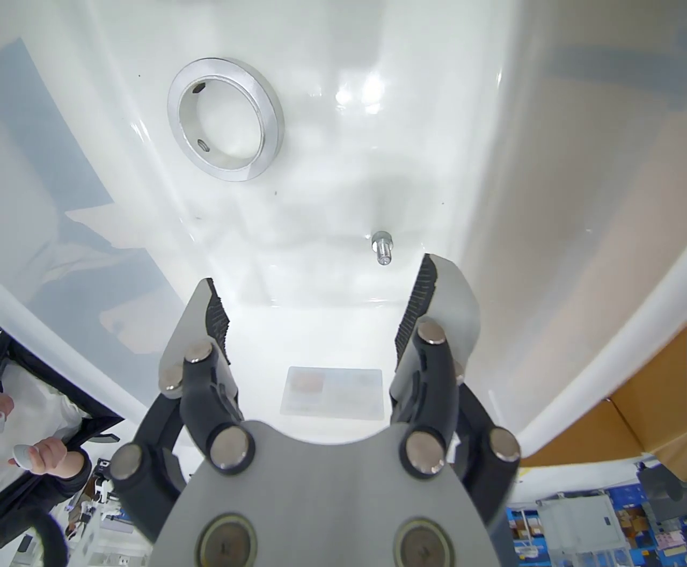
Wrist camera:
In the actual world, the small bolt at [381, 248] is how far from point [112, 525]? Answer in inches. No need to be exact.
Looks like 257 in.
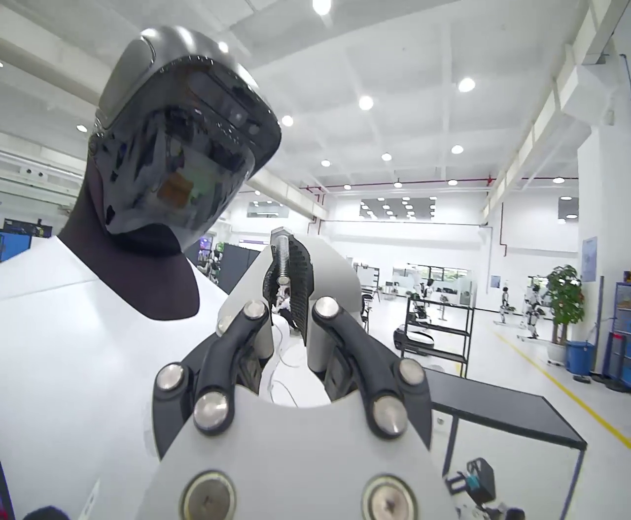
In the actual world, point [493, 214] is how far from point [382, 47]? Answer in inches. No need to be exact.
Looks like 206 in.
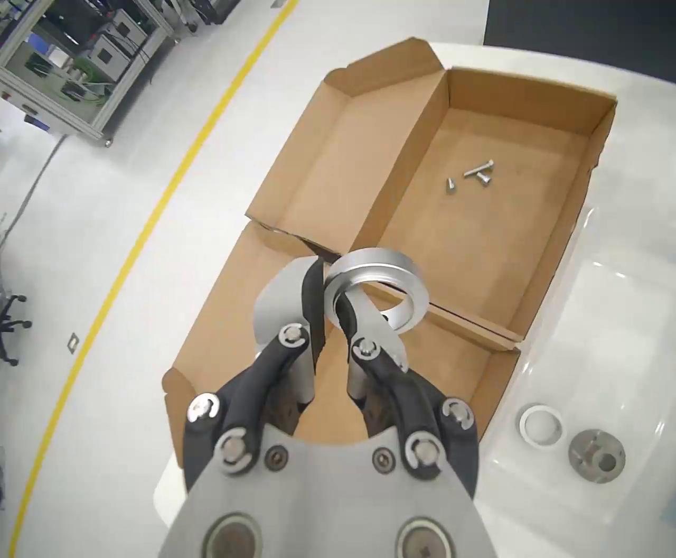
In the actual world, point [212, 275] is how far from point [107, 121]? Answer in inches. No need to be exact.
Looks like 88 in.
